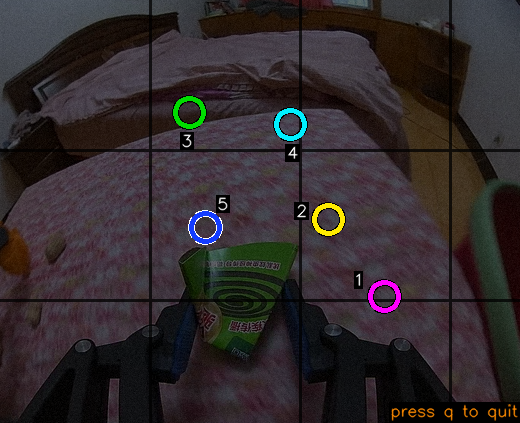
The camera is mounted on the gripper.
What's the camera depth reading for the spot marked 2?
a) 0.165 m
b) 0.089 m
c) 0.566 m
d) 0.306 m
a) 0.165 m
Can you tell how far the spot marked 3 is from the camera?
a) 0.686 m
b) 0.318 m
a) 0.686 m
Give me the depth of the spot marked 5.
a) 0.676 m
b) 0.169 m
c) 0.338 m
b) 0.169 m
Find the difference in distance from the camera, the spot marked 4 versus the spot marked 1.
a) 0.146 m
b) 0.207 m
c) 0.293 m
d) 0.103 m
a) 0.146 m
